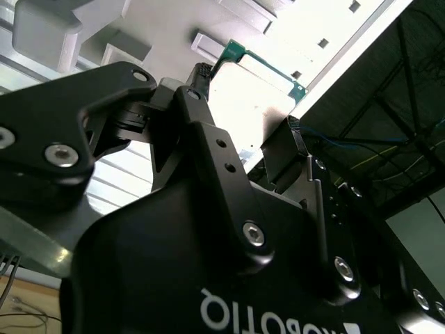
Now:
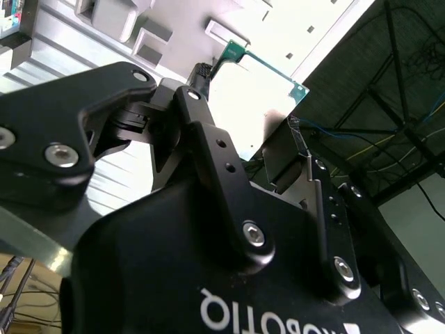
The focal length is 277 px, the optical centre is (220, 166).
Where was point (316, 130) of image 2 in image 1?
[319, 139]
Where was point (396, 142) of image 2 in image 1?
[403, 151]
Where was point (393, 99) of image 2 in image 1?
[401, 107]
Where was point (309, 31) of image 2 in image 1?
[320, 46]
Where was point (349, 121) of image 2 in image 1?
[354, 129]
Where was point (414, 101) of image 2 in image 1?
[424, 108]
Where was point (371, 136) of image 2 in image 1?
[377, 146]
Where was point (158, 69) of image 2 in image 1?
hidden
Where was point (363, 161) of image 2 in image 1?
[368, 170]
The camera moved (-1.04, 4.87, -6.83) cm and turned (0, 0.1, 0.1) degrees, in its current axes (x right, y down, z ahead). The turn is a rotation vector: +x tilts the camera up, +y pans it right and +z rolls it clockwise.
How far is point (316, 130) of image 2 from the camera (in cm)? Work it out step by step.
Same point in image 1: (319, 139)
Lens distortion: small
Without the rotation = (319, 139) rotated by (0, -0.1, -0.1) degrees = (318, 139)
Parallax in y = 139 − 130 = 9 px, too small to triangulate
Estimated depth ≈ 135.2 cm
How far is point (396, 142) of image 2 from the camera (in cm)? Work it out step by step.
Same point in image 1: (403, 151)
Lens distortion: small
Without the rotation = (403, 151) rotated by (0, -0.1, -0.1) degrees = (402, 151)
Parallax in y = 151 − 142 = 9 px, too small to triangulate
Estimated depth ≈ 144.5 cm
